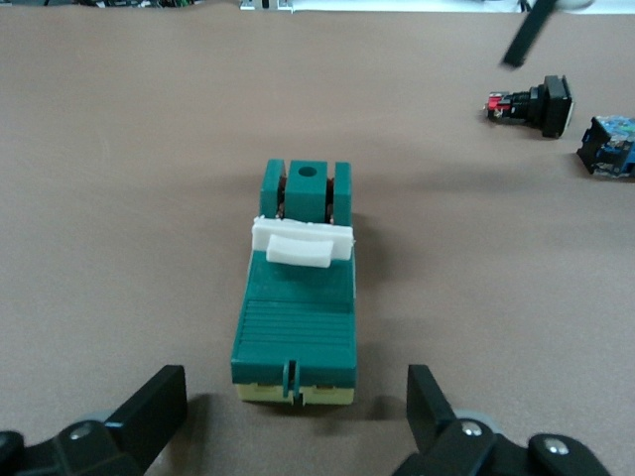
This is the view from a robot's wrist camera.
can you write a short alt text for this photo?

a robot gripper facing a boxy electrical part on a plain surface, with a couple of smaller parts off to the side.

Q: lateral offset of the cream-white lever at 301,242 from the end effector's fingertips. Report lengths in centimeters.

0.3 cm right.

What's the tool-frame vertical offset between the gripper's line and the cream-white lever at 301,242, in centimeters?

6.4 cm up.

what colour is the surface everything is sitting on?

a brownish beige

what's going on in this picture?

a green device with a white lever sits on a flat tabletop in front of two black gripper fingers, with two small dark components at the right.

